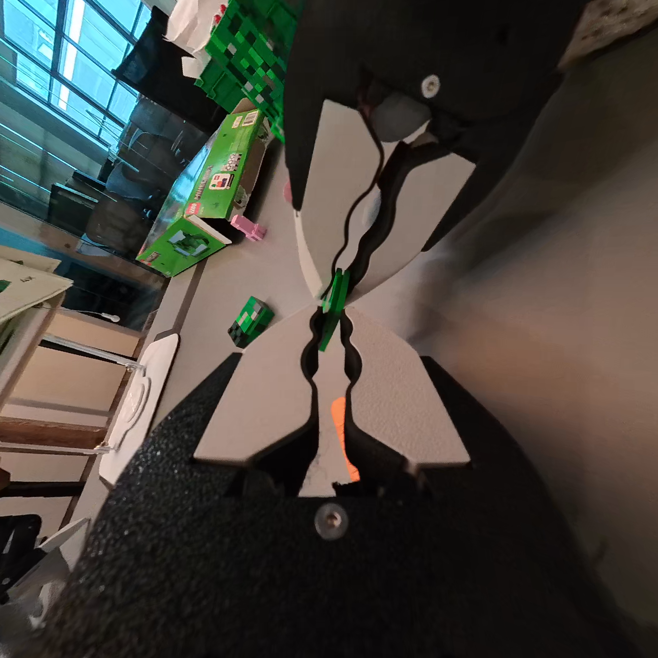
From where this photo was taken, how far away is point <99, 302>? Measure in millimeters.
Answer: 3345mm.
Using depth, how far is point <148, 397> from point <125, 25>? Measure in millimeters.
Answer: 5467mm.
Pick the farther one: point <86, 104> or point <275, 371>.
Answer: Point <86, 104>.
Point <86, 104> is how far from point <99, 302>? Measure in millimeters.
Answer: 3614mm.
